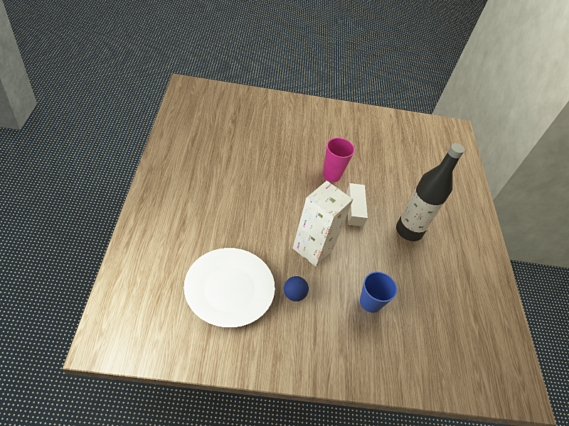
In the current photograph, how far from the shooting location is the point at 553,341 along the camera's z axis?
183.4 centimetres

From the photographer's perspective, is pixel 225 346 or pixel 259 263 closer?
pixel 225 346

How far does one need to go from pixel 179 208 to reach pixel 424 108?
1.912m

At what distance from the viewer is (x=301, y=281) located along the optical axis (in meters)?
1.039

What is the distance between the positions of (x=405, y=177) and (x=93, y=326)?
0.918 m

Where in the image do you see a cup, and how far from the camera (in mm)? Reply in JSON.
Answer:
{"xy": [378, 290], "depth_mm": 1096}

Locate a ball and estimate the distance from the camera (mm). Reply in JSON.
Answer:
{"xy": [296, 288], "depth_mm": 1029}

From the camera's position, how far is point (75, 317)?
1623 millimetres

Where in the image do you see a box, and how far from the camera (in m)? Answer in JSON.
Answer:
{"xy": [321, 222], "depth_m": 1.020}

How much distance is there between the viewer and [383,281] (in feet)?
3.515

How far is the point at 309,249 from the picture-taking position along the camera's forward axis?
1112 mm

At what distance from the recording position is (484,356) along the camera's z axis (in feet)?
3.445

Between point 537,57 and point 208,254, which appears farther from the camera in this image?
point 537,57

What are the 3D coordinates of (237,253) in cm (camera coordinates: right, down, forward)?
(-11.0, 9.5, 110.8)

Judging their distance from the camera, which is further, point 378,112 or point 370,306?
point 378,112

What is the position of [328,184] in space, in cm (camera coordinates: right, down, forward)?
(9.9, -6.2, 103.8)

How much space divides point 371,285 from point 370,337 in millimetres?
119

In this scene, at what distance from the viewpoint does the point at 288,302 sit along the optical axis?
1.065 meters

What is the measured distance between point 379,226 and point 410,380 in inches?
16.02

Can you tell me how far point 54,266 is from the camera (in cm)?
173.2
